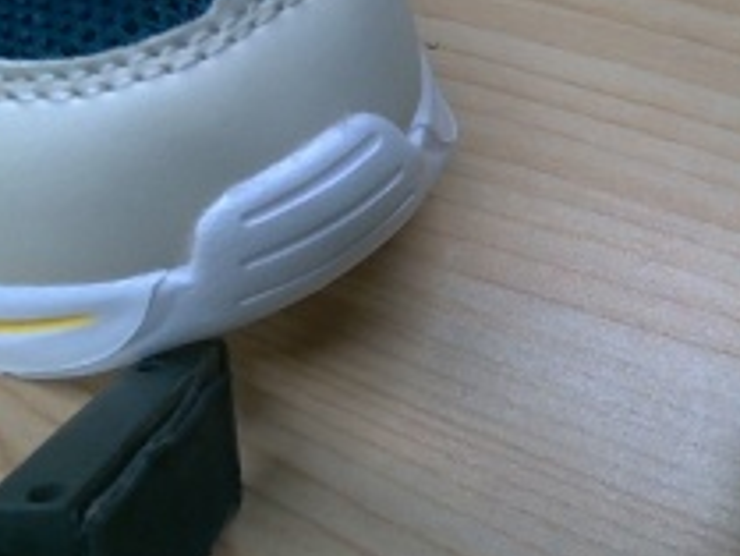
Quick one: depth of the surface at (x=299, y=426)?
10.8 centimetres
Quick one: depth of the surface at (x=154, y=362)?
8.3 centimetres
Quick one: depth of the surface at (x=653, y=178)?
12.5 centimetres
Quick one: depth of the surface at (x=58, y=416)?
11.3 centimetres
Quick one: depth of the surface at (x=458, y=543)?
9.7 centimetres
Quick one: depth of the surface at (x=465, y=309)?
11.5 centimetres
